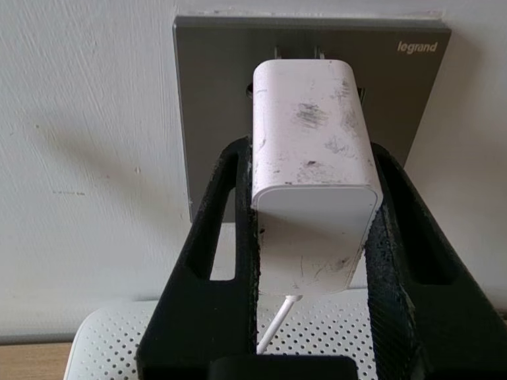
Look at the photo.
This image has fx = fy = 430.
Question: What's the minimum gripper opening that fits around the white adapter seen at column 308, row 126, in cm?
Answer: 2.9 cm

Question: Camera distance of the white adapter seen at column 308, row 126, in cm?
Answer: 10.7 cm

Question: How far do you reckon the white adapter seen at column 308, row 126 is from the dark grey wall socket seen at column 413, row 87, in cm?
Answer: 6.0 cm

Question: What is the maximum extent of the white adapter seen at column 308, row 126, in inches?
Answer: 2.7 in

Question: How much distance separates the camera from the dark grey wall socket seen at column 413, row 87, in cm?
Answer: 14.8 cm

